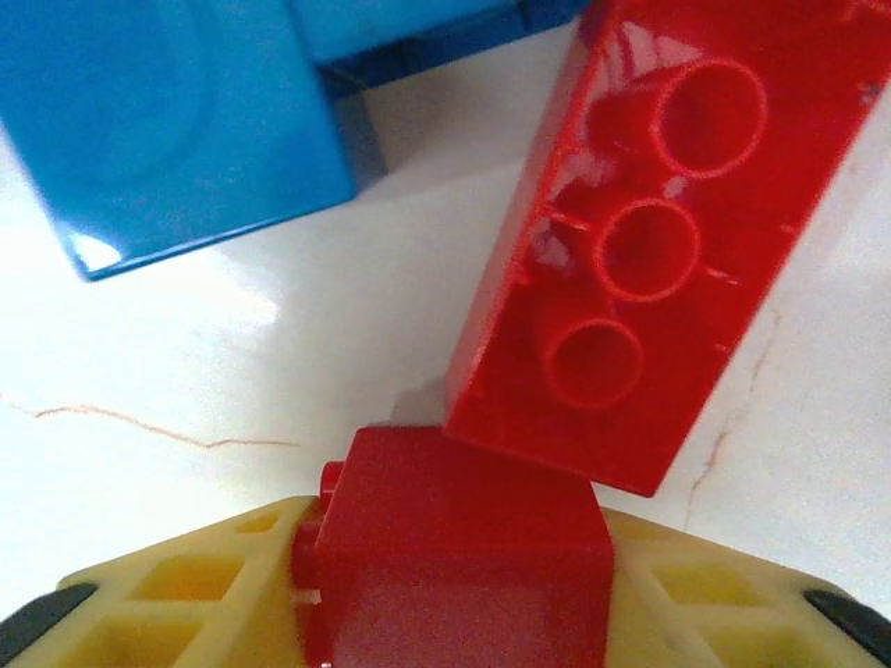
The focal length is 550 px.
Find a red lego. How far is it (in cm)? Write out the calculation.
Position in the image: (462, 555)
Edges: (295, 547), (611, 547)
Apparent span = 611 - 295 = 316 px
True span ≈ 4.3 cm
Distance = focal length · true span / apparent span = 550 · 4.3 / 316 = 7.5 cm
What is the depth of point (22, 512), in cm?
10.7
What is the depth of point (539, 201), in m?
0.06
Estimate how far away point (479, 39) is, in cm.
7.4
